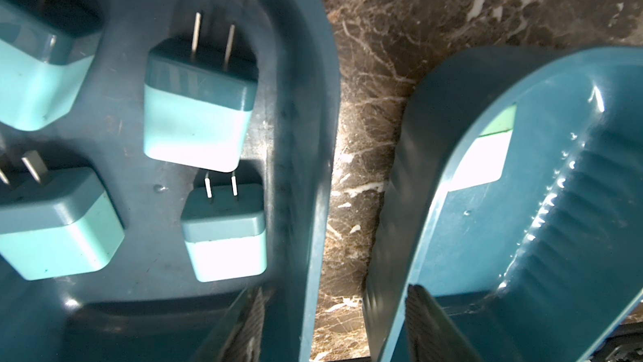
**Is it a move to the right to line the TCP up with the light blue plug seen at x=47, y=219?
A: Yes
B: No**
B

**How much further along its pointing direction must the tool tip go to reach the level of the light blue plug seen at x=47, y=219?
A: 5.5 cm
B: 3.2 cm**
B

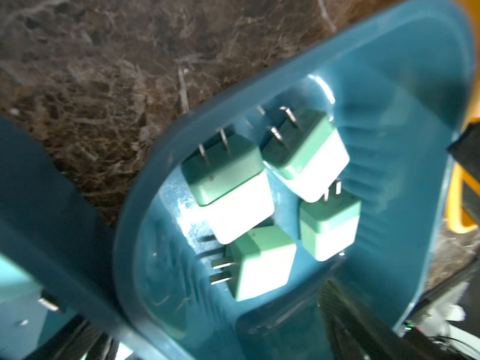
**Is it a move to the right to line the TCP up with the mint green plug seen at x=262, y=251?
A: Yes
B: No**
A

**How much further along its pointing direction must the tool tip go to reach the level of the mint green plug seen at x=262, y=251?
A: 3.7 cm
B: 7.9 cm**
A

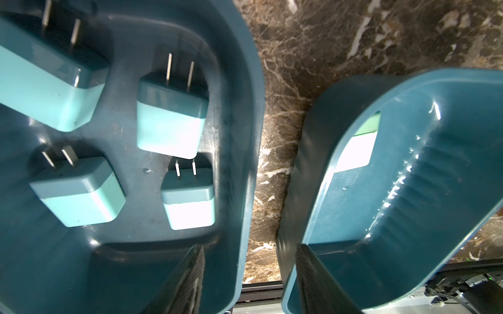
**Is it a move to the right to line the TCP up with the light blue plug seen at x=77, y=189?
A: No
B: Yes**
A

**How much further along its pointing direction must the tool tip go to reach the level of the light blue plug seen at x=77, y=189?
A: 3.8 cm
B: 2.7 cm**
A

